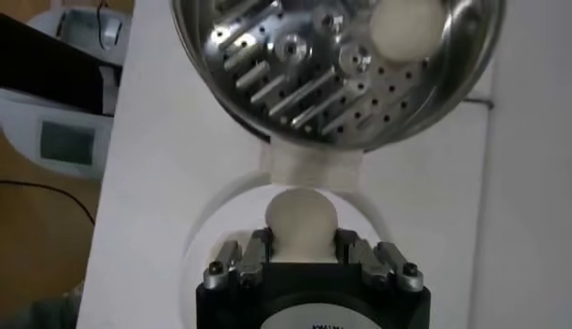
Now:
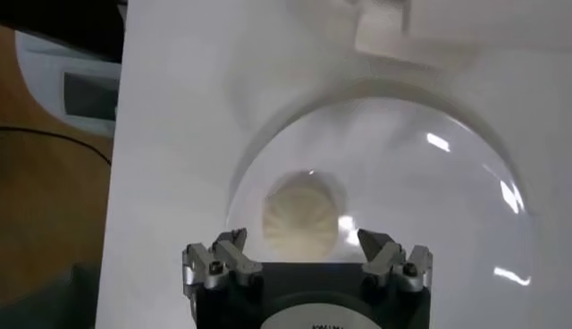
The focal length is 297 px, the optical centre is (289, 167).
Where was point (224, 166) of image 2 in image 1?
[183, 225]
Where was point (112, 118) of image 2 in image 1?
[86, 162]
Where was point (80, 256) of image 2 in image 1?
[41, 292]
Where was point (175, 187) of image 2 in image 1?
[145, 240]
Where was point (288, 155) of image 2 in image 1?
[229, 218]
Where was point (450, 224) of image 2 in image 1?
hidden
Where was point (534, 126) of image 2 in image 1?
[399, 199]
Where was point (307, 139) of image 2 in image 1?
[243, 208]
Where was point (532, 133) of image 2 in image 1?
[398, 204]
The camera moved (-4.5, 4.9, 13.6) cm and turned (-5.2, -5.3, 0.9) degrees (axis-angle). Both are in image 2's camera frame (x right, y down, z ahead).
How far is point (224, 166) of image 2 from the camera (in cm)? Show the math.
Same point in image 1: (183, 225)
Lens distortion: small
With the camera's turn undone = (183, 225) rotated by (5.2, 5.3, -0.9) degrees = (215, 198)
Disparity in y = 198 - 166 = 32 px
Pixels from centre = 198 - 167 = 31 px
Depth = (focal length × move down - pixels from centre × move ahead) / disparity = (297 × 4.9 - 31 × 13.6) / 32 = (1455.3 - 421.6) / 32 = 1033.7 / 32 = 32.3 cm
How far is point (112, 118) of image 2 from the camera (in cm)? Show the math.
Same point in image 1: (86, 162)
Lens distortion: small
With the camera's turn undone = (86, 162) rotated by (5.2, 5.3, -0.9) degrees = (123, 139)
Disparity in y = 139 - 118 = 21 px
Pixels from centre = 139 - 167 = -28 px
Depth = (focal length × move down - pixels from centre × move ahead) / disparity = (297 × 4.9 - (-28) × 13.6) / 21 = (1455.3 - (-380.8)) / 21 = 1836.1 / 21 = 87.4 cm
